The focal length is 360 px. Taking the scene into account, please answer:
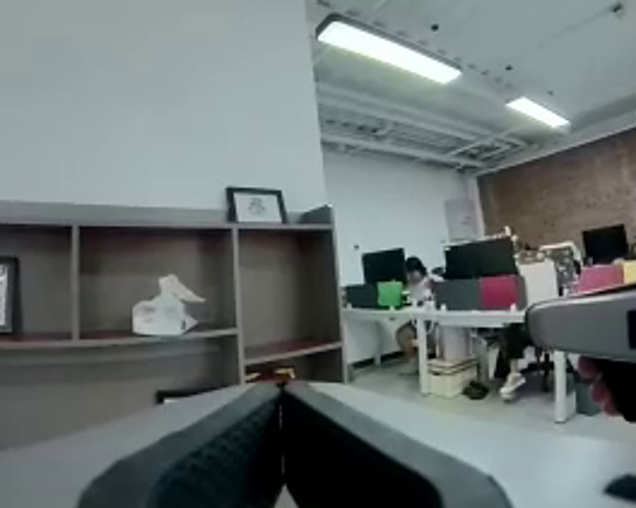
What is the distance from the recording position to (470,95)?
3430 mm

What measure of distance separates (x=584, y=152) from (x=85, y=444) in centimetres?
554.9

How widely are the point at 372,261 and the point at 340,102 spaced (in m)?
1.610

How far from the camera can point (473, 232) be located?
5292 mm

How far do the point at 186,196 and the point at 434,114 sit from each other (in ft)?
11.929

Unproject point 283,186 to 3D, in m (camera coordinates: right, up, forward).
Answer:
(-0.091, 0.177, 0.941)

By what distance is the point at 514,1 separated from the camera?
80.57 inches

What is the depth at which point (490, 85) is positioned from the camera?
3.162 metres

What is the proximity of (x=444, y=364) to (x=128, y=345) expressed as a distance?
115.48 inches

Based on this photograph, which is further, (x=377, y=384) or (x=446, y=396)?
(x=377, y=384)

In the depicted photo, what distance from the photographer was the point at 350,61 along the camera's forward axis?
2696 mm

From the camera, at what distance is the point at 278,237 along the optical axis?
0.919m

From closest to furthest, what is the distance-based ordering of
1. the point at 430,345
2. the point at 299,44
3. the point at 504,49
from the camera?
the point at 299,44, the point at 504,49, the point at 430,345

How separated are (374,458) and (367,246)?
4375 millimetres

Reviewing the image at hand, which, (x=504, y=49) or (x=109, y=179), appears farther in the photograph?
(x=504, y=49)

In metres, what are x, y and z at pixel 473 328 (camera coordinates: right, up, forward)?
(1.424, -0.702, 3.290)

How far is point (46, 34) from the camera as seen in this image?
60.9cm

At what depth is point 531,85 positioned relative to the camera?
3.277m

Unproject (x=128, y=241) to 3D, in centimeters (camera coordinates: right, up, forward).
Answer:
(-40.2, 1.8, 71.4)

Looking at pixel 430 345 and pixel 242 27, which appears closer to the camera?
pixel 242 27

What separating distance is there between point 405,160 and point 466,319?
2.862m

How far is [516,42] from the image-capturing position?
8.336 feet

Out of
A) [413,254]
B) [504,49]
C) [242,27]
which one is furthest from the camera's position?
[413,254]
